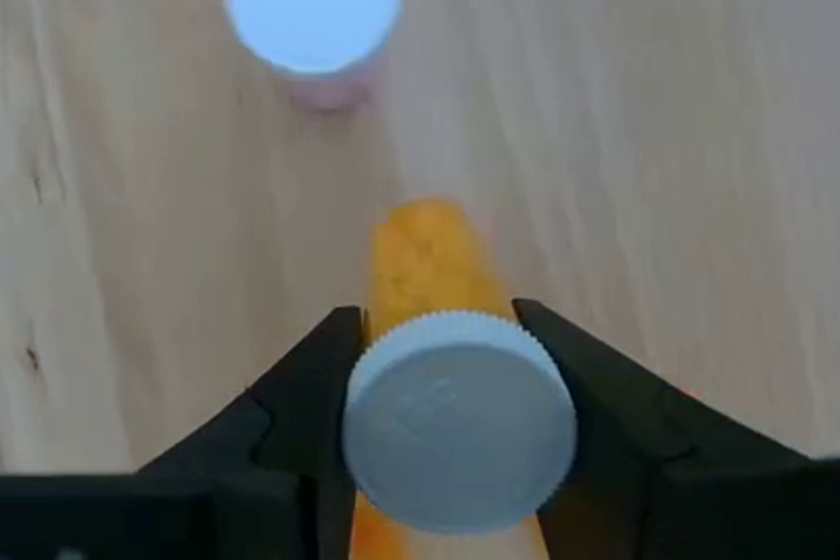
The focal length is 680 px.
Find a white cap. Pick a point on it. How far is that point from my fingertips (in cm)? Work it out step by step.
Where the fingertips would meet: pixel (430, 334), depth ≈ 10.9 cm
White cap: pixel (460, 427), depth ≈ 7.2 cm
Forward = object depth − fingertip depth = 7.2 − 10.9 = -3.7 cm
Right of the fingertips ≈ 0.0 cm
Down from the fingertips ≈ 0.4 cm
Straight-line distance = √(forward² + right² + down²) = √((-3.7)² + 0.0² + 0.4²) = 3.7 cm
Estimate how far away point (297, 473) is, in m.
0.062
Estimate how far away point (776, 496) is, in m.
0.046
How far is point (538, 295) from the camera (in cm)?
16.1
